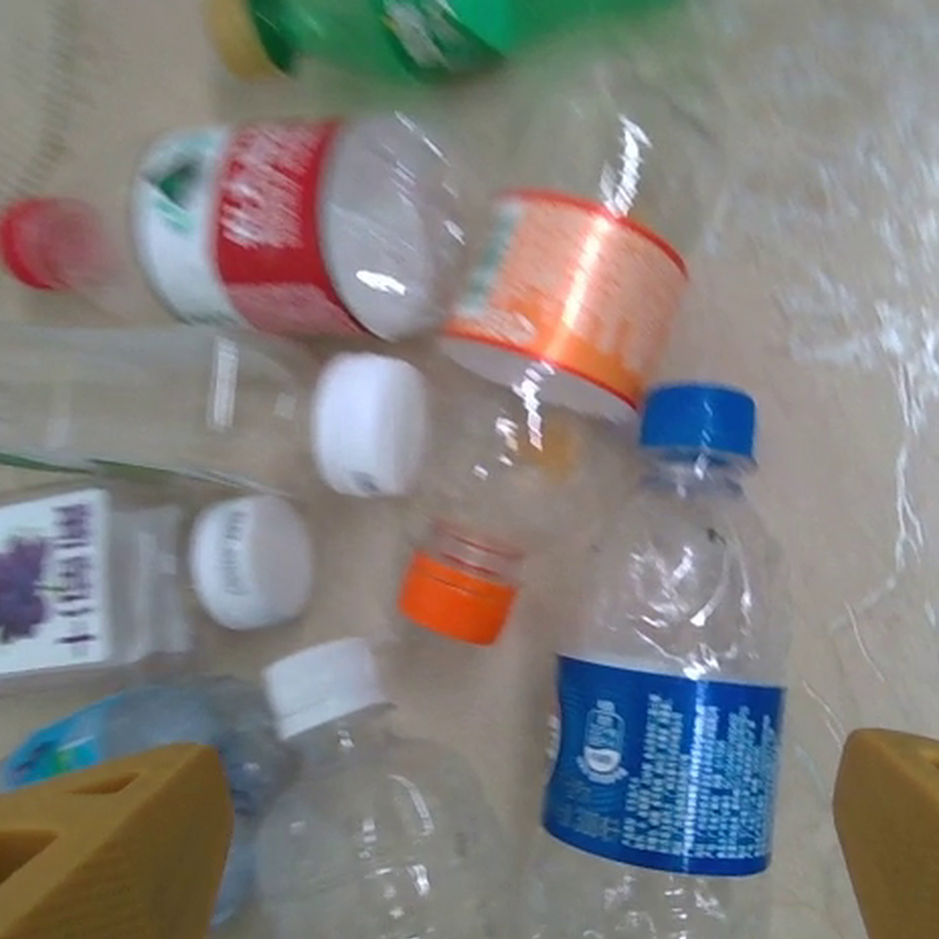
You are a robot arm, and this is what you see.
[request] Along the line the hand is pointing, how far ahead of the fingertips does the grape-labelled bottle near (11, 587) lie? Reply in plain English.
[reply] The forward distance from the fingertips along the approach axis to the grape-labelled bottle near (11, 587) is 5.3 in.
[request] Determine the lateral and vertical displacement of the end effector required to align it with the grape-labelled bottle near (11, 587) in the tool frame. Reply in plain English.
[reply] In the gripper's frame, pointing the fingers straight at the grape-labelled bottle near (11, 587) calls for a shift of 6.3 in left and 2.6 in down.
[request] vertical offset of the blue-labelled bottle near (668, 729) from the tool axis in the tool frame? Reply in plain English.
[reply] The TCP, moving up or down in the gripper's own frame to center on the blue-labelled bottle near (668, 729), needs to go 2.1 in down.
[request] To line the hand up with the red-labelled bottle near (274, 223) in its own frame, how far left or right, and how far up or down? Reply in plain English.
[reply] The sideways and vertical offset from the gripper's axis to the red-labelled bottle near (274, 223) is 2.6 in left and 1.6 in up.
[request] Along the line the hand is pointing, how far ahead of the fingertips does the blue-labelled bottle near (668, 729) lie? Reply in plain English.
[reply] The forward distance from the fingertips along the approach axis to the blue-labelled bottle near (668, 729) is 2.4 in.
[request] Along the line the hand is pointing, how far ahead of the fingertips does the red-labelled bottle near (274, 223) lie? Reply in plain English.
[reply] The forward distance from the fingertips along the approach axis to the red-labelled bottle near (274, 223) is 5.8 in.
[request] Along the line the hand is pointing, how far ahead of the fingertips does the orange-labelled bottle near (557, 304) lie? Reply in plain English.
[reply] The forward distance from the fingertips along the approach axis to the orange-labelled bottle near (557, 304) is 4.7 in.
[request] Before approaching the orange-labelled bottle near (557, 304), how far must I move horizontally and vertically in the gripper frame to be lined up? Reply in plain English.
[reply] Aligning the claw with the orange-labelled bottle near (557, 304) in the gripper's frame takes 0.3 in right and 1.0 in up.
